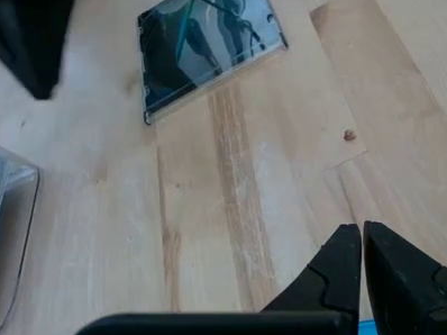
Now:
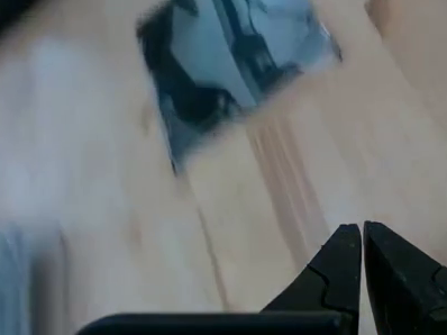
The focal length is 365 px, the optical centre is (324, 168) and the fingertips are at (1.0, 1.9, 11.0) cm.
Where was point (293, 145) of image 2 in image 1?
[240, 104]
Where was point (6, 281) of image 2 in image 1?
out of view
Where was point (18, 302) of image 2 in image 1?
out of view
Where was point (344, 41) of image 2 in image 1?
[290, 35]
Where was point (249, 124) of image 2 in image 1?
[211, 88]
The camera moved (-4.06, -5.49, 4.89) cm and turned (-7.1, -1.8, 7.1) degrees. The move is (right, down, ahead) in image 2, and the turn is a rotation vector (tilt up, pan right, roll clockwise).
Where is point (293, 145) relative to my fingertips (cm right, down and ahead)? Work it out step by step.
In image 1: (240, 104)
Lens distortion: small
With the camera's turn undone = (240, 104) rotated by (7.1, 1.8, -7.1) degrees = (240, 67)
Shift in y = 67 - 145 = -78 px
Pixels from centre = 67 - 168 = -101 px
Depth = (focal length * move down - pixels from centre * move ahead) / shift = (365 * (-5.49) - (-101) * 4.89) / (-78) = (-2003.85 - (-493.89)) / (-78) = -1509.96 / (-78) = 19.4 cm
Right of the camera = (x - centre x) * depth / focal length = (293 - 324) * 19.4 / 365 = -1.6 cm
Down from the camera = (y - centre y) * depth / focal length = (145 - 168) * 19.4 / 365 = -1.2 cm
From the fingertips = (right, down, depth) - fingertips = (-1.6, -1.2, 19.4) - (1.0, 1.9, 11.0) = (-2.6, -3.1, 8.4) cm
Would closing now pinch that exact spot? no
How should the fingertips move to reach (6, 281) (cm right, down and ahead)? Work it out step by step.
In image 1: out of view, so can't triangulate
Estimated depth ≈ 24.3 cm
Right of the camera ≈ -21.5 cm
Down from the camera ≈ 7.6 cm
From the fingertips = (right, down, depth) - fingertips = (-21.5, 7.6, 24.3) - (1.0, 1.9, 11.0) = (-22.5, 5.7, 13.3) cm
Would closing now pinch that exact spot? no
